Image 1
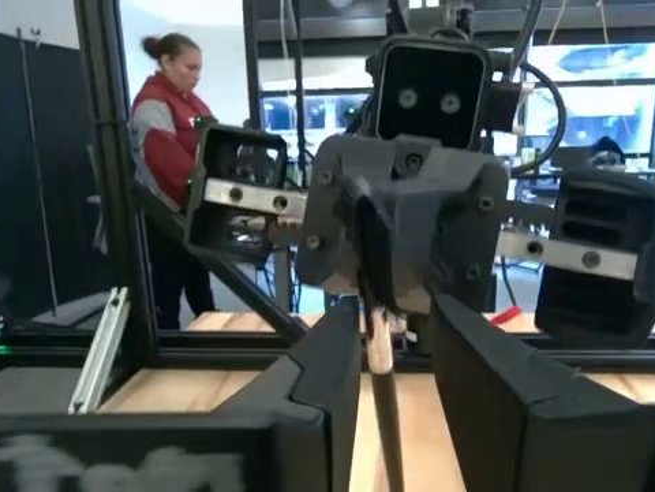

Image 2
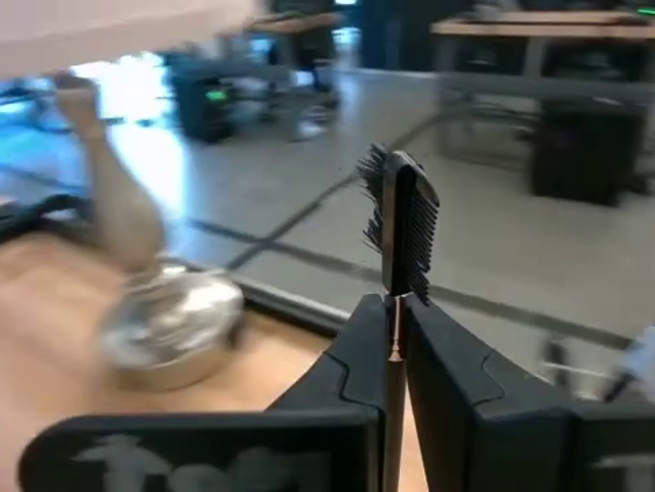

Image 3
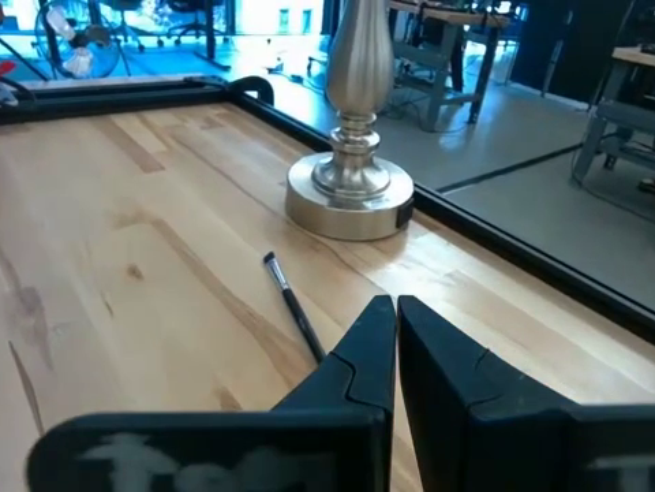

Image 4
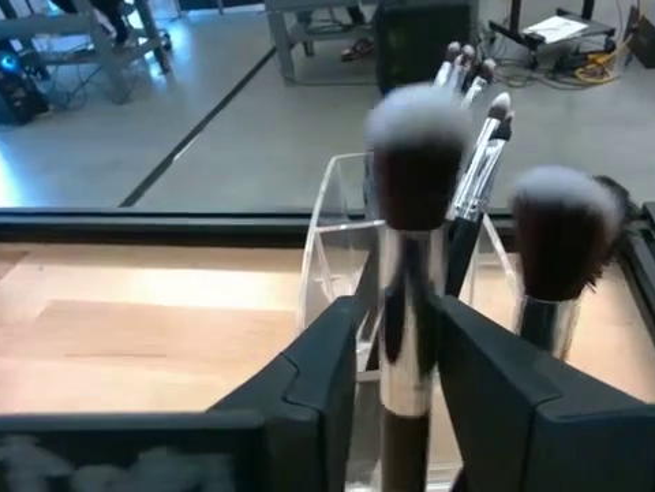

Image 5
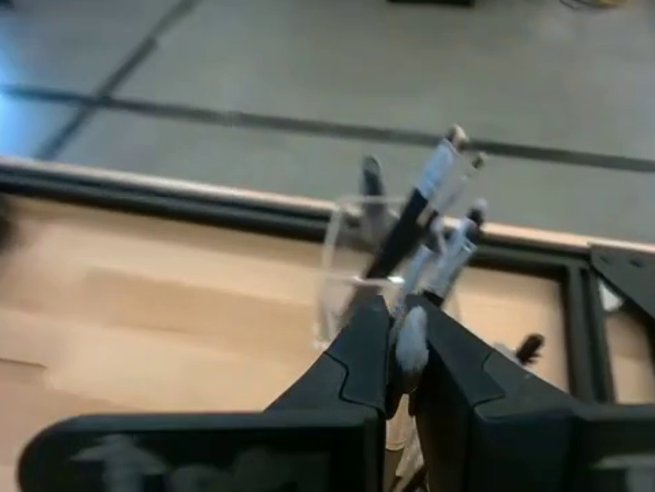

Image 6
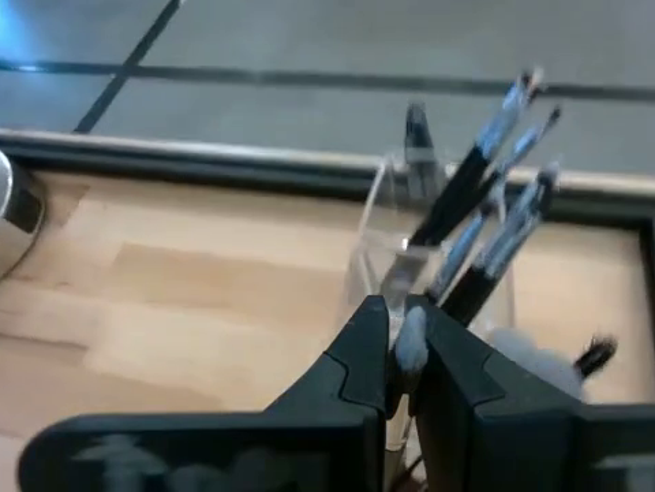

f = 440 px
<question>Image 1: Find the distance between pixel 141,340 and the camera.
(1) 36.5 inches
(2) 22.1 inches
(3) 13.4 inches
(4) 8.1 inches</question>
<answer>2</answer>
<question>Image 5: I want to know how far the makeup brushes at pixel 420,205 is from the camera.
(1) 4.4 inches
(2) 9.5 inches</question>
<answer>2</answer>
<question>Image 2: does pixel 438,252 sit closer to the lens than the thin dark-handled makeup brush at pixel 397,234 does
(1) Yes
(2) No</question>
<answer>2</answer>
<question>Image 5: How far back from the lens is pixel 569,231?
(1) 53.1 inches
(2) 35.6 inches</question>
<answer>1</answer>
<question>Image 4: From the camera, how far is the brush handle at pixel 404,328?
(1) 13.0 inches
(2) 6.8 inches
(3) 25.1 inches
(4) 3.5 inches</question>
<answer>4</answer>
